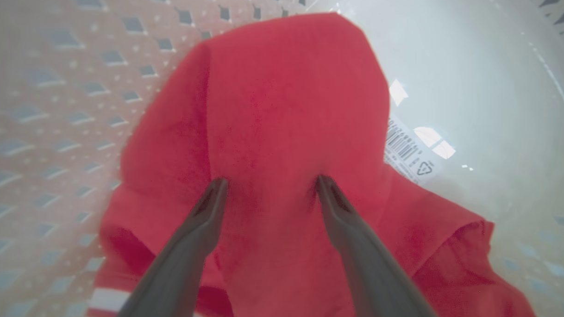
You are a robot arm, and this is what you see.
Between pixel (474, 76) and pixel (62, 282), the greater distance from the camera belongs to pixel (474, 76).
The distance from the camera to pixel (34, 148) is 84 millimeters.
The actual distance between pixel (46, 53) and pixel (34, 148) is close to 41 millimeters.
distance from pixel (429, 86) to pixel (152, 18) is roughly 164 millimeters
